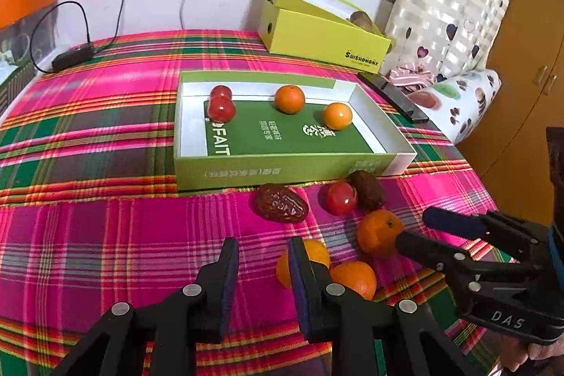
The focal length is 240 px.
### Taking the top-left corner as the origin, which would have the minimum y pixel coordinate, the brown wrinkled date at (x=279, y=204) or the yellow shoebox?
The yellow shoebox.

### If you index the photo as a matrix with rows counted from the top, does the brown wrinkled date sit in an earlier row than the yellow shoebox?
No.

### If the camera were focused on the brown wrinkled date, would switching to the yellow shoebox mean focusing nearer?
No.

